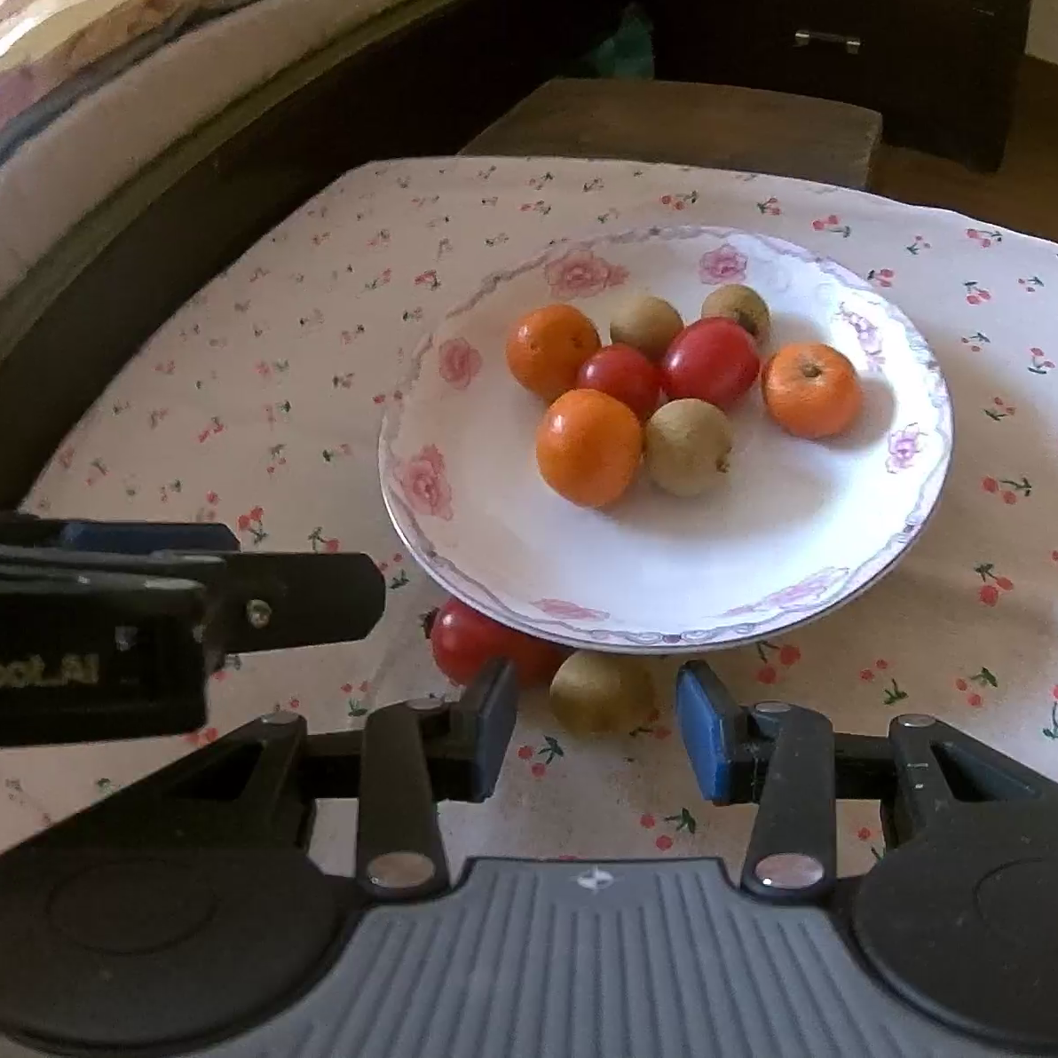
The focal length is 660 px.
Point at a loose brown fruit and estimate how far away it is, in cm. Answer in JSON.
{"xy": [602, 690], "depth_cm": 16.4}
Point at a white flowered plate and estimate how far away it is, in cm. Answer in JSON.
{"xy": [677, 562], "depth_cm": 19.7}
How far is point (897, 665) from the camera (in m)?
0.175
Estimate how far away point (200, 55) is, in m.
0.290
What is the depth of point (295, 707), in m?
0.194
